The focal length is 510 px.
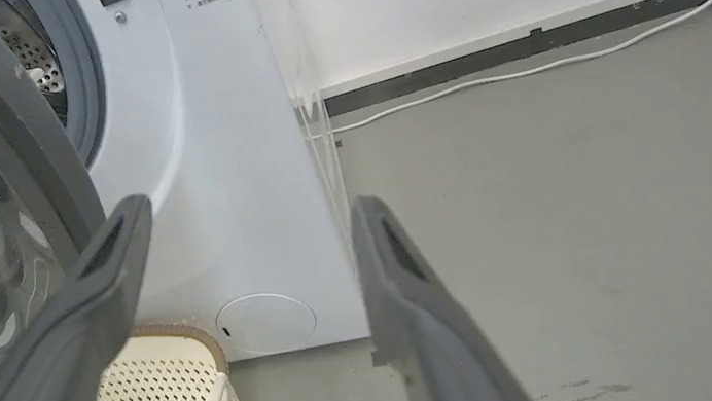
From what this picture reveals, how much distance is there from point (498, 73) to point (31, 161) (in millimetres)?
914

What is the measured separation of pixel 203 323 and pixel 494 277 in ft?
1.190

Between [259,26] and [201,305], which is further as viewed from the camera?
[201,305]

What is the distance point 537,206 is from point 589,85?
0.286 meters

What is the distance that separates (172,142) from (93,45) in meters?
0.104

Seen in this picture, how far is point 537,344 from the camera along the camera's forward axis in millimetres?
609

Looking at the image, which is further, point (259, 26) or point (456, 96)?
point (456, 96)

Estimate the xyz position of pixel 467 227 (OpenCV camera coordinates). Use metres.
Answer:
(0.148, 0.037, 0.752)

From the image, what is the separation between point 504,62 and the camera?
1000 mm

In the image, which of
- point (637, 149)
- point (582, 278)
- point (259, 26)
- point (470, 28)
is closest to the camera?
point (259, 26)

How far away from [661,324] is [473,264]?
0.650 ft

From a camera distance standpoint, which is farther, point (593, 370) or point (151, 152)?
point (593, 370)

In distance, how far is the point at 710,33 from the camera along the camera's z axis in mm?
931

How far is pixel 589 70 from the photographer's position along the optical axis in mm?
942

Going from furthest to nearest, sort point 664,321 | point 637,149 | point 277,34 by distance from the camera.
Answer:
point 637,149, point 664,321, point 277,34

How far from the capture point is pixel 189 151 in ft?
1.351

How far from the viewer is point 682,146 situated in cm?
76.9

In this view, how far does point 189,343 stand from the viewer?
51.9cm

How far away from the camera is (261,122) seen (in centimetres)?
40.4

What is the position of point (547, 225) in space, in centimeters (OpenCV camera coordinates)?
(24.1, 3.1, 72.5)

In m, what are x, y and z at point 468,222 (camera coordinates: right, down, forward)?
(0.150, 0.030, 0.756)

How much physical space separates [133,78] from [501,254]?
20.19 inches

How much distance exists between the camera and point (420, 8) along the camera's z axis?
921 millimetres
